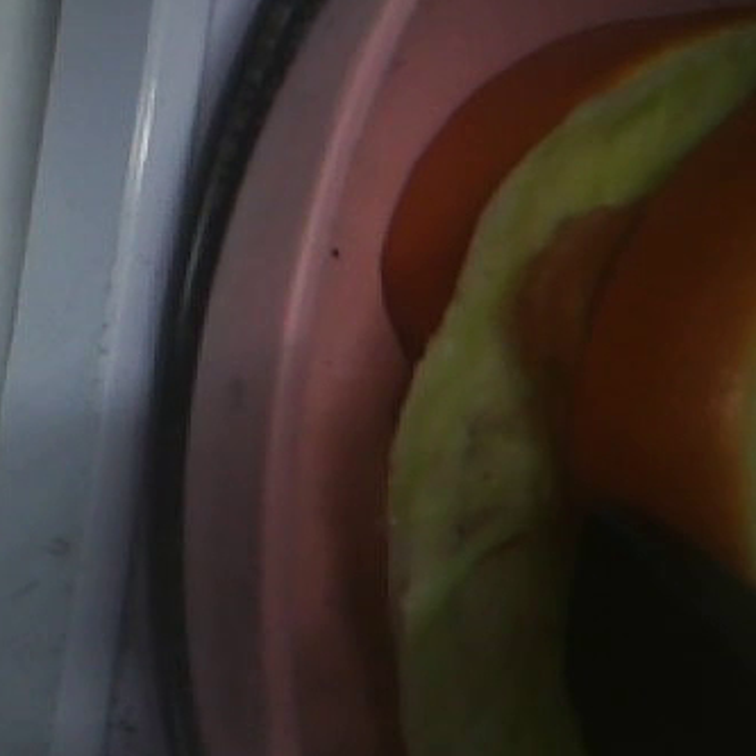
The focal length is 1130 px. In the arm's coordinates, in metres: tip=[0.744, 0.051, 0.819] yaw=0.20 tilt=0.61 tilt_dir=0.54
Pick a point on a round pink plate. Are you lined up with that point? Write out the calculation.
Round pink plate: pixel (294, 482)
Going straight down, the gripper lands at: (249, 593)
Offset right in the image ≈ -0.002 m
Offset up in the image ≈ 0.016 m
Image right, in the arm's axes = (cos(yaw), sin(yaw)) = (cos(0.20), sin(0.20)) = (0.980, 0.199)
Image up, in the arm's axes = (-sin(yaw), cos(yaw)) = (-0.199, 0.980)
Move = offset right × image right + offset up × image up = -0.002 × (0.980, 0.199) + 0.016 × (-0.199, 0.980) = (-0.005, 0.015) m
New position = tip + move = (0.744, 0.051) + (-0.005, 0.015) = (0.739, 0.066) m
Length of the move = √((-0.005)² + 0.015²) = 0.016 m
Lined up (within 0.02 m)? 0.016 < 0.02, so yes
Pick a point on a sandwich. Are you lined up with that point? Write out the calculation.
Sandwich: pixel (657, 346)
Going straight down, the gripper lands at: (249, 593)
Offset right in the image ≈ 0.047 m
Offset up in the image ≈ 0.024 m
Image right, in the arm's axes = (cos(yaw), sin(yaw)) = (cos(0.20), sin(0.20)) = (0.980, 0.199)
Image up, in the arm's axes = (-sin(yaw), cos(yaw)) = (-0.199, 0.980)
Move = offset right × image right + offset up × image up = 0.047 × (0.980, 0.199) + 0.024 × (-0.199, 0.980) = (0.041, 0.033) m
New position = tip + move = (0.744, 0.051) + (0.041, 0.033) = (0.785, 0.084) m
Length of the move = √(0.041² + 0.033²) = 0.053 m
Lined up (within 0.02 m)? 0.053 ≥ 0.02, so no
